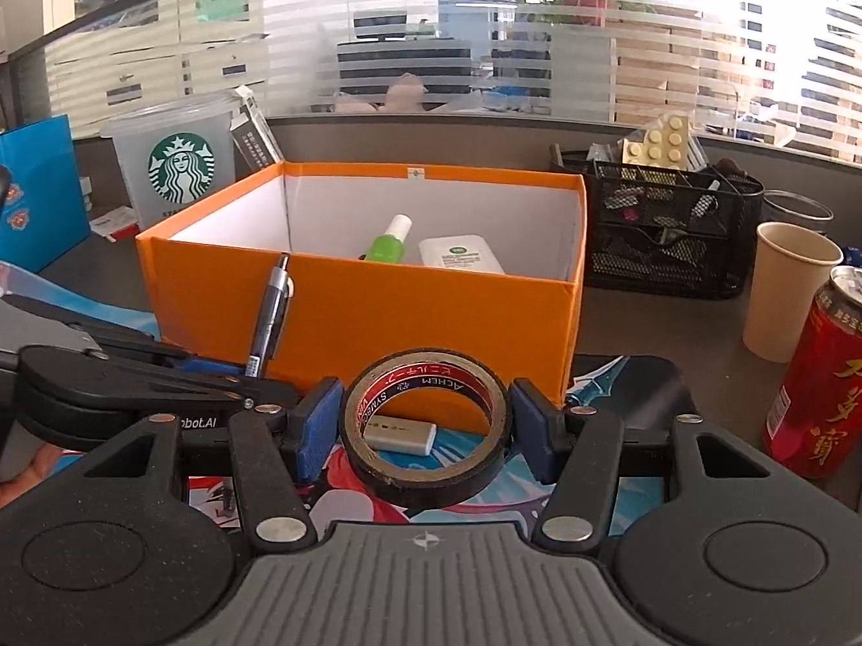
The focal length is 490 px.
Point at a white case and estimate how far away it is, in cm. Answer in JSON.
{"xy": [461, 252], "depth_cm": 35.3}
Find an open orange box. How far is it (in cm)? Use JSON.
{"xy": [415, 309], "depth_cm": 23.9}
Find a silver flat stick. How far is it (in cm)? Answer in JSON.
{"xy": [403, 434], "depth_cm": 25.9}
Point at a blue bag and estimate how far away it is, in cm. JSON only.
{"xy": [41, 192], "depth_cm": 49.9}
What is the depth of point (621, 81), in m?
0.442
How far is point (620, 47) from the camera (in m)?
0.427
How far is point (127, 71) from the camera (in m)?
0.611
